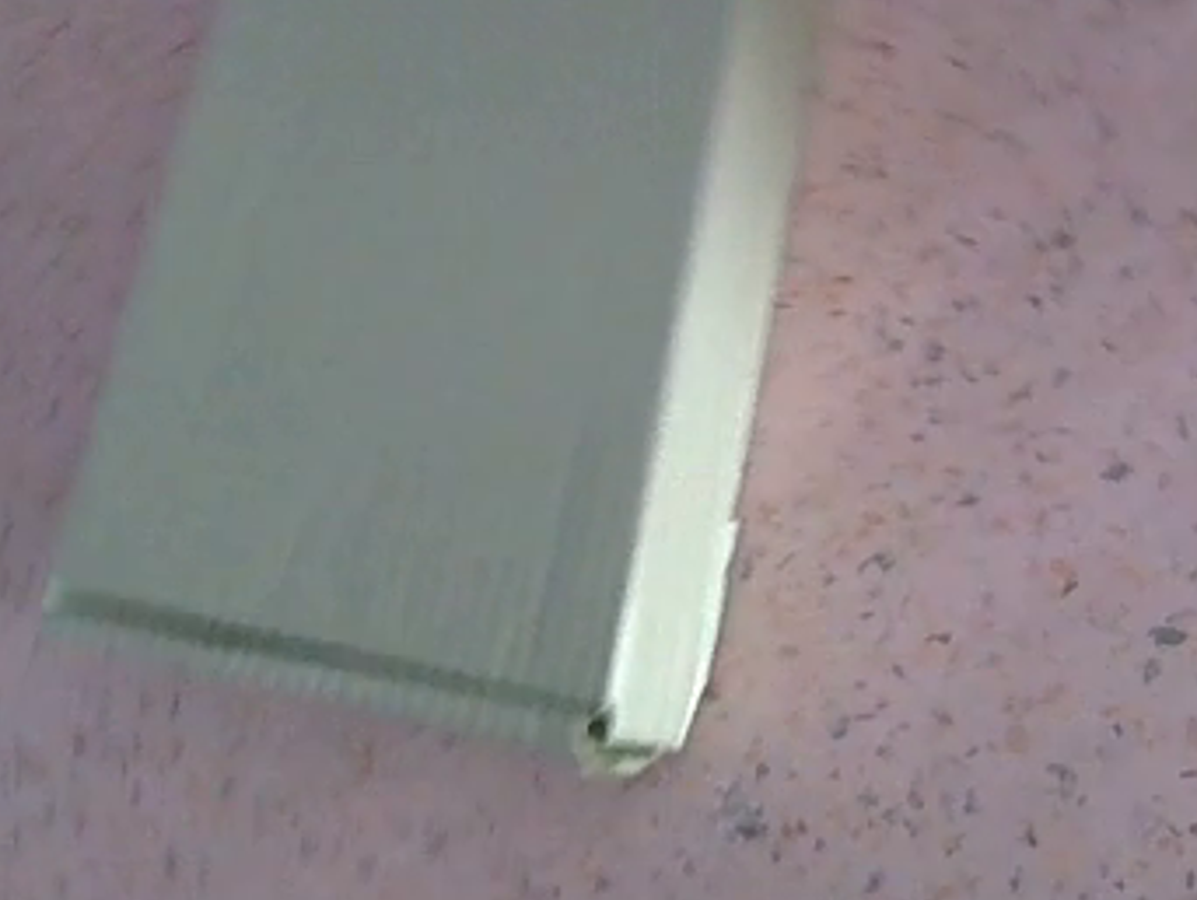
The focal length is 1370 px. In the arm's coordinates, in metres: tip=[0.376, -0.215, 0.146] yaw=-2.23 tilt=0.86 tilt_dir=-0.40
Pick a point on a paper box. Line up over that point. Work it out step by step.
Paper box: at (446, 281)
Where the gripper would land: (867, 832)
Offset right in the image ≈ -0.057 m
Offset up in the image ≈ 0.082 m
Image right, in the arm's axes = (cos(yaw), sin(yaw)) = (cos(-2.23), sin(-2.23)) = (-0.612, -0.790)
Image up, in the arm's axes = (-sin(yaw), cos(yaw)) = (0.790, -0.612)
Move = offset right × image right + offset up × image up = -0.057 × (-0.612, -0.790) + 0.082 × (0.790, -0.612) = (0.100, -0.005) m
Target = tip + move = (0.376, -0.215) + (0.100, -0.005) = (0.476, -0.220) m
Distance to move = √(0.100² + (-0.005)²) = 0.100 m
Lined up before the move (within 0.02 m)? 0.100 ≥ 0.02, so no
